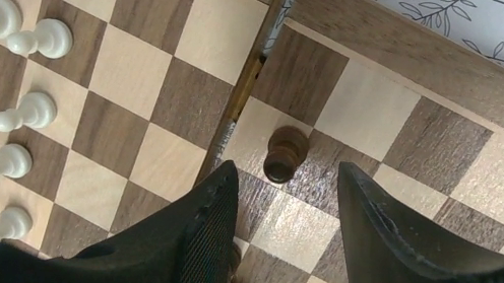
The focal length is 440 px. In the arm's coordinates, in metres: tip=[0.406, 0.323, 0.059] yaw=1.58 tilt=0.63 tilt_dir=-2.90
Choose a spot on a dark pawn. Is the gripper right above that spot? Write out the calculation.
Dark pawn: pixel (285, 153)
Where the gripper would land: (291, 163)
Offset right in the picture ≈ -0.003 m
Offset up in the picture ≈ 0.002 m
Picture right, in the arm's axes = (cos(yaw), sin(yaw)) = (cos(1.58), sin(1.58)) = (-0.009, 1.000)
Picture up, in the arm's axes = (-sin(yaw), cos(yaw)) = (-1.000, -0.009)
Move = offset right × picture right + offset up × picture up = -0.003 × (-0.009, 1.000) + 0.002 × (-1.000, -0.009) = (-0.002, -0.003) m
Target = tip + move = (0.406, 0.323) + (-0.002, -0.003) = (0.404, 0.320) m
Length of the move = √((-0.002)² + (-0.003)²) = 0.004 m
Lined up (within 0.02 m)? 0.004 < 0.02, so yes
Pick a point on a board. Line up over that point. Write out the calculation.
Board: pixel (465, 85)
Where the gripper would land: (291, 163)
Offset right in the picture ≈ 0.060 m
Offset up in the picture ≈ 0.025 m
Picture right, in the arm's axes = (cos(yaw), sin(yaw)) = (cos(1.58), sin(1.58)) = (-0.009, 1.000)
Picture up, in the arm's axes = (-sin(yaw), cos(yaw)) = (-1.000, -0.009)
Move = offset right × picture right + offset up × picture up = 0.060 × (-0.009, 1.000) + 0.025 × (-1.000, -0.009) = (-0.026, 0.060) m
Target = tip + move = (0.406, 0.323) + (-0.026, 0.060) = (0.380, 0.383) m
Length of the move = √((-0.026)² + 0.060²) = 0.065 m
Lined up before the move (within 0.02 m)? 0.065 ≥ 0.02, so no
